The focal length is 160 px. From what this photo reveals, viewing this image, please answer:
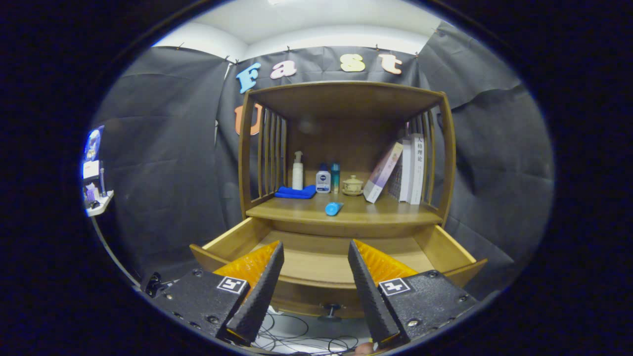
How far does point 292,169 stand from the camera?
0.698 meters

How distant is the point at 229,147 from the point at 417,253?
1242 millimetres

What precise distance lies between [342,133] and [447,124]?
44.2 cm

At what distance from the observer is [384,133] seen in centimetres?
62.8

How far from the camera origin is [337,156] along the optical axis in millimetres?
671

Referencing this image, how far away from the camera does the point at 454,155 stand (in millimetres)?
278

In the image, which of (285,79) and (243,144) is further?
(285,79)

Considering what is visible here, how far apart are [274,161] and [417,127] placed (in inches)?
21.56

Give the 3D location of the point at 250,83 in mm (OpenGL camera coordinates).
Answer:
(-595, 941, -994)

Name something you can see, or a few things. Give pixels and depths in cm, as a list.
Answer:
- small white bottle (322, 179): 64.7 cm
- white pump bottle (297, 171): 65.2 cm
- wooden cabinet (346, 99): 42.5 cm
- lidded ceramic cup (352, 186): 59.6 cm
- folded blue cloth (295, 192): 57.2 cm

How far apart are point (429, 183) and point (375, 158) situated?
29.0 centimetres

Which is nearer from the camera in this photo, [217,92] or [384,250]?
[384,250]

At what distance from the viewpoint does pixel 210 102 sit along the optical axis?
0.844 meters

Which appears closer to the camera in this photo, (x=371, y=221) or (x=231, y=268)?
(x=231, y=268)

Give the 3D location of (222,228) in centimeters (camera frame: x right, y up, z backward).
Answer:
(-76.1, -42.7, -100.1)

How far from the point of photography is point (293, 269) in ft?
1.011

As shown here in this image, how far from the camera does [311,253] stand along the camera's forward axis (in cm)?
38.1

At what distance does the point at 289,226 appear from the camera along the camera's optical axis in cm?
49.5
